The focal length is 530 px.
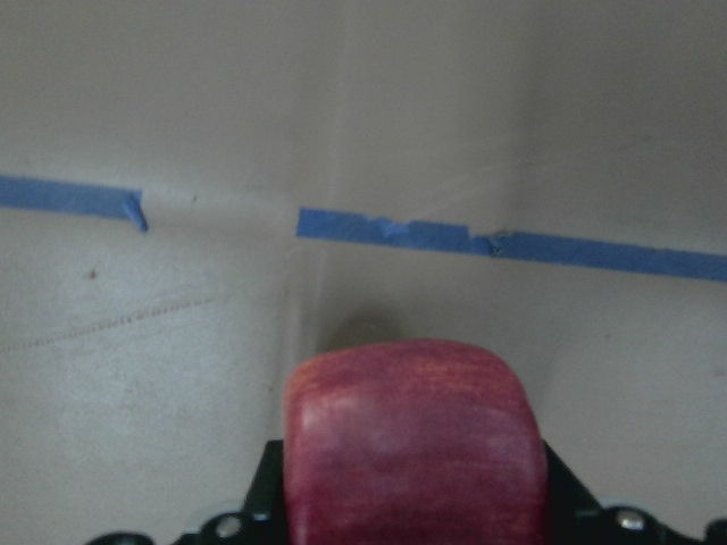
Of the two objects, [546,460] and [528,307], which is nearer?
[546,460]

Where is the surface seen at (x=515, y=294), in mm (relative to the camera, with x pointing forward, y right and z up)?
(191, 54, -8)

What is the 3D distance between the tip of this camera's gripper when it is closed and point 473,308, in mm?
60

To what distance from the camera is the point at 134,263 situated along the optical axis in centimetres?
17.6

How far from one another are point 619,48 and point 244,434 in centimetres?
18.8

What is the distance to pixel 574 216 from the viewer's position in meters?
0.189

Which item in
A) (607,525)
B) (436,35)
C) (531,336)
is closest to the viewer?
(607,525)

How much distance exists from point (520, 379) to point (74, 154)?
6.77 inches

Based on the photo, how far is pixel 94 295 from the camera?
0.176m

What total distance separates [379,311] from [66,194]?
11.0 cm

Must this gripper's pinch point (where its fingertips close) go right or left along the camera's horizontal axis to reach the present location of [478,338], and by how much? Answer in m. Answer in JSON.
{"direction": "right", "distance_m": 0.029}

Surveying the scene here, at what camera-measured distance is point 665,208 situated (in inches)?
7.54

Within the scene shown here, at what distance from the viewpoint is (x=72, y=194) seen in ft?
0.558

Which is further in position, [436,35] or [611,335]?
[611,335]

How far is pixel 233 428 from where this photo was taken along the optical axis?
0.619 feet

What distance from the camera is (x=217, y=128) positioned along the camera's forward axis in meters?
0.171

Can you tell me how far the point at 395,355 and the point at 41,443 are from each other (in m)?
0.130

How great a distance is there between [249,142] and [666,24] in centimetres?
14.8

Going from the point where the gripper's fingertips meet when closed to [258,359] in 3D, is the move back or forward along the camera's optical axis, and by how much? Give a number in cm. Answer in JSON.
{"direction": "forward", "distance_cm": 2.5}

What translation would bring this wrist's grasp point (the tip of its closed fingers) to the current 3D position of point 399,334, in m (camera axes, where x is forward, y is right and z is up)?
(0.029, 0.000, 0.035)

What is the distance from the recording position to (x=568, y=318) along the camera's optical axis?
0.195 metres

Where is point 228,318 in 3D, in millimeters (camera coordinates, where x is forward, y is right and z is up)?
(182, -47, -16)

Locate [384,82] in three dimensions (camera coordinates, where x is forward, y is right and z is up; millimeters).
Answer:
(174, 6, 63)

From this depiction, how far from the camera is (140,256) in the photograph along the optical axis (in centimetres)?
17.5

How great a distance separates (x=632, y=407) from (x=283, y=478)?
0.462ft

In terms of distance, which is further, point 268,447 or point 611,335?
point 611,335

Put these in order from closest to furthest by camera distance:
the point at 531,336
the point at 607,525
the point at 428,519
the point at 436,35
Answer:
the point at 607,525 → the point at 428,519 → the point at 436,35 → the point at 531,336
